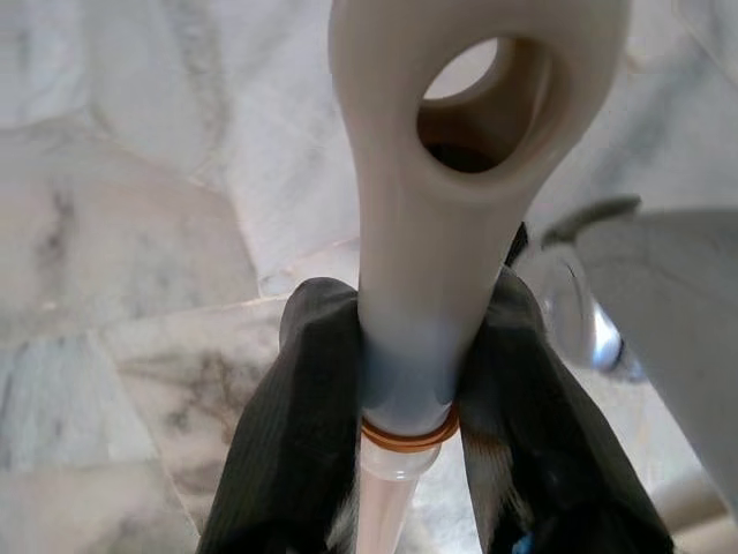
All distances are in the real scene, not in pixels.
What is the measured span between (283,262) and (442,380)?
599mm

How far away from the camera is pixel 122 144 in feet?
2.294

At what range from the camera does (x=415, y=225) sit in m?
0.062

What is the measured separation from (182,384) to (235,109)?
16.30 inches

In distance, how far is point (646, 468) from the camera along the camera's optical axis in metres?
0.649

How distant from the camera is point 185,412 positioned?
719mm

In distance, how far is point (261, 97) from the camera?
658 millimetres

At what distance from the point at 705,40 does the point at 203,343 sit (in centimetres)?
77.9

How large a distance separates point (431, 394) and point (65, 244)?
0.806 m

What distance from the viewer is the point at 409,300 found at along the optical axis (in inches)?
2.73

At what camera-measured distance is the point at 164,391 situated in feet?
2.363

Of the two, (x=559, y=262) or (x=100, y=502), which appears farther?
(x=100, y=502)

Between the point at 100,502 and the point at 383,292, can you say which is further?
the point at 100,502

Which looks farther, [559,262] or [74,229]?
[74,229]

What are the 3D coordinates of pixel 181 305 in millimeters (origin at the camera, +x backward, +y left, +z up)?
(-697, 283, -45)

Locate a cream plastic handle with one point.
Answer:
(450, 174)

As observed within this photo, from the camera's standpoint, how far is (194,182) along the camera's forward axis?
68.0 cm

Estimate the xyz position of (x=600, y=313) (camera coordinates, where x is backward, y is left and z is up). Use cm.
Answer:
(-25.8, -12.5, -2.1)
